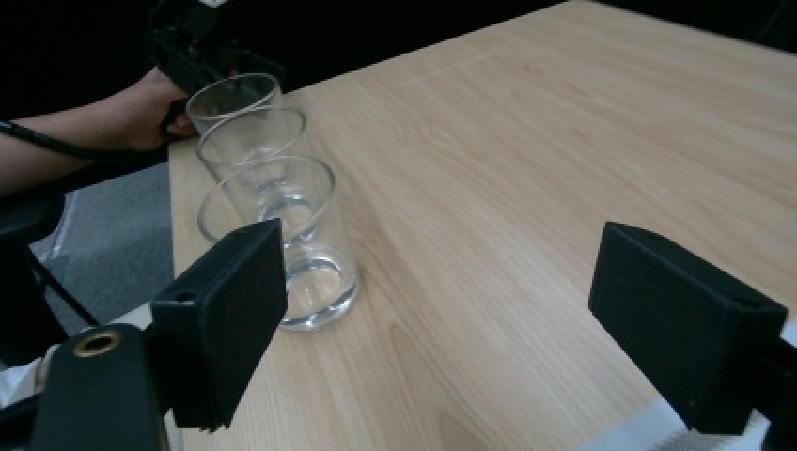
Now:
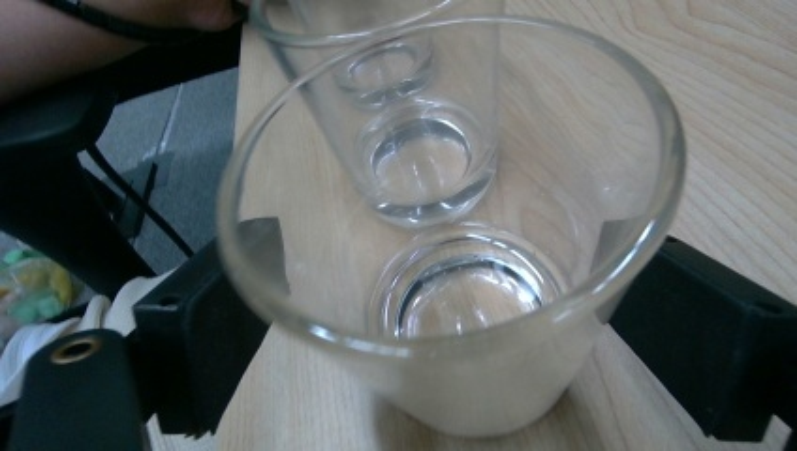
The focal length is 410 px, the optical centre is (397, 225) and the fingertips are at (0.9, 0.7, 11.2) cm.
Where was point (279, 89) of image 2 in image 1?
[208, 186]
